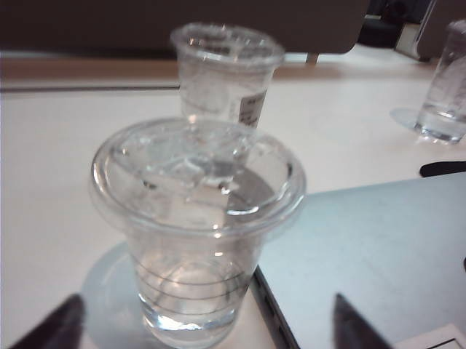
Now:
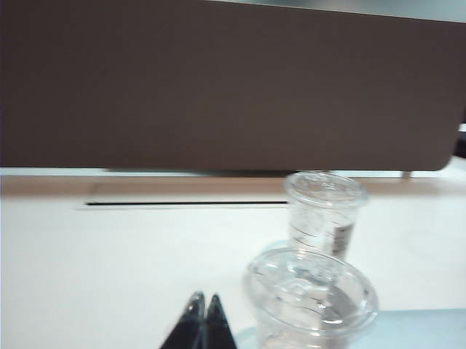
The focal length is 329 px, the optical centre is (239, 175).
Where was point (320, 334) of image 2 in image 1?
[221, 235]
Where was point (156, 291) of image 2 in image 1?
out of view
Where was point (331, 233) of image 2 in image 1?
[237, 107]
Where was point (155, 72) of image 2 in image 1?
out of view
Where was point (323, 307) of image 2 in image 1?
[227, 191]
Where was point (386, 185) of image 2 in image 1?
[292, 68]
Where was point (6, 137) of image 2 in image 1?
out of view
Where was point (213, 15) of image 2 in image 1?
out of view
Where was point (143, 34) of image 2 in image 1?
out of view
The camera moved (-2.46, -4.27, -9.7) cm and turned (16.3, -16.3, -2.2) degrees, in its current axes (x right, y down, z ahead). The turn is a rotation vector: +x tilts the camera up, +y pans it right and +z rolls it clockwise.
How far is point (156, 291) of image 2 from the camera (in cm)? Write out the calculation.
In image 1: out of view, so can't triangulate
Estimated depth ≈ 39.5 cm
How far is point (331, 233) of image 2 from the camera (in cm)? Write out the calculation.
In image 1: (237, 107)
Lens distortion: small
Corrected for the turn = (237, 107) rotated by (-16.3, 16.3, 2.2) degrees = (334, 203)
Disparity in y = 203 − 233 = -30 px
Pixels from centre = 203 − 175 = 28 px
Depth = (focal length × move down − pixels from centre × move ahead) / disparity = (329 × (-4.27) − 28 × (-9.7)) / (-30) = (-1404.83 − (-271.6)) / (-30) = -1133.23 / (-30) = 37.8 cm
